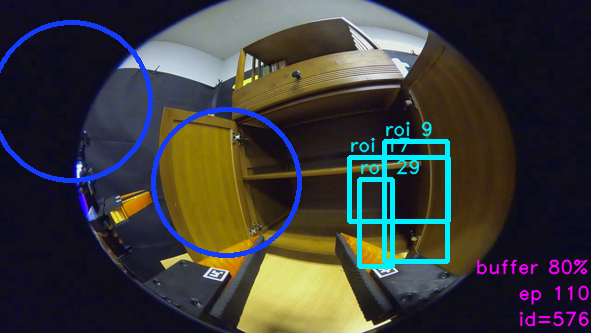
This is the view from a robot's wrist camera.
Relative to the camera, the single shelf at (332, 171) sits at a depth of 34.8 centimeters.
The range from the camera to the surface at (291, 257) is 47.3 centimeters.
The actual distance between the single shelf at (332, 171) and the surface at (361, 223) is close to 34.9 centimeters.
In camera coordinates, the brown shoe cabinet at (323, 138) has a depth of 63.2 centimeters.
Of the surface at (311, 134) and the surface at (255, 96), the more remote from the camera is the surface at (311, 134).
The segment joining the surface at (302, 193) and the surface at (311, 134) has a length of 33.0 centimeters.
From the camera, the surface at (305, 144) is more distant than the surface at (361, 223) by 14.1 centimeters.
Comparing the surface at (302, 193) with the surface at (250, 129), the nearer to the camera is the surface at (250, 129).
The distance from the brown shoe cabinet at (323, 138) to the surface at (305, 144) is 8.7 centimeters.
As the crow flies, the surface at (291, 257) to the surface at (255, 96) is 66.2 centimeters.
